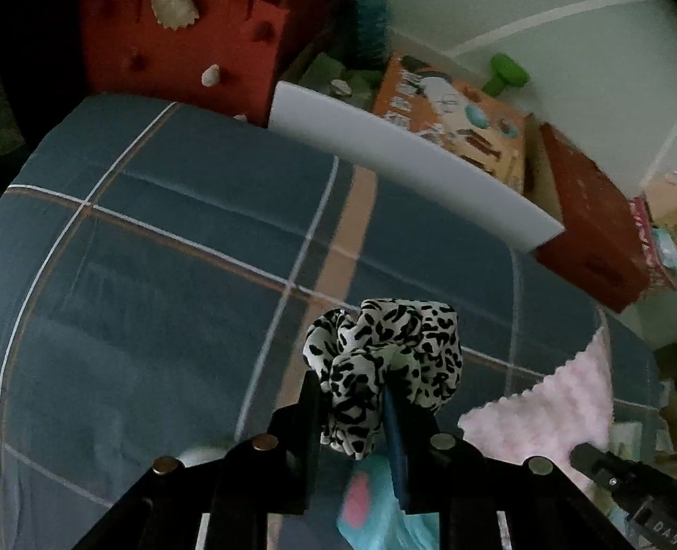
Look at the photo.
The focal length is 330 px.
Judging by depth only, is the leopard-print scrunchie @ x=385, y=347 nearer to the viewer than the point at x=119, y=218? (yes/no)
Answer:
Yes.
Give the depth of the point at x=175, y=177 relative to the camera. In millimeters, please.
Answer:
About 259 millimeters.
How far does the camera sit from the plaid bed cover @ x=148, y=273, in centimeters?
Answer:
About 22.1 centimeters.
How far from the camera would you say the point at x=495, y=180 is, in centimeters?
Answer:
About 34.8 centimeters.
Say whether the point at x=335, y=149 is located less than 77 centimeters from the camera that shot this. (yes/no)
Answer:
Yes.
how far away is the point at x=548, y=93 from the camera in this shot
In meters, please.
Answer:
About 0.467 meters.
